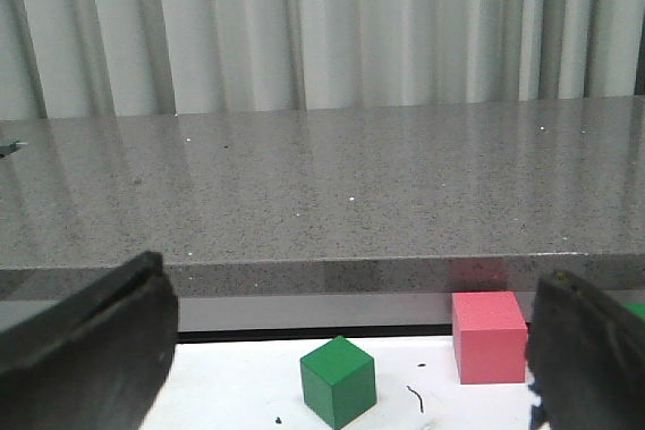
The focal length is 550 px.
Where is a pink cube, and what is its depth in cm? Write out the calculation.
Location: (490, 328)
Edges: (489, 292), (489, 382)
Size in pixels = 382 - 292 = 90 px
True size ≈ 8.3 cm
Distance from the camera = focal length * true size / size in pixels = 550 * 8.3 / 90 = 50.7 cm
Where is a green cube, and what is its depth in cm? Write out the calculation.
Location: (338, 371)
Edges: (306, 402), (372, 358)
Size in pixels = sqrt((372 - 306)^2 + (402 - 358)^2) = 79 px
True size ≈ 7.3 cm
Distance from the camera = focal length * true size / size in pixels = 550 * 7.3 / 79 = 50.8 cm
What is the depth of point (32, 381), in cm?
6.7
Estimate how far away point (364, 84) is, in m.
1.187
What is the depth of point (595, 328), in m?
0.085
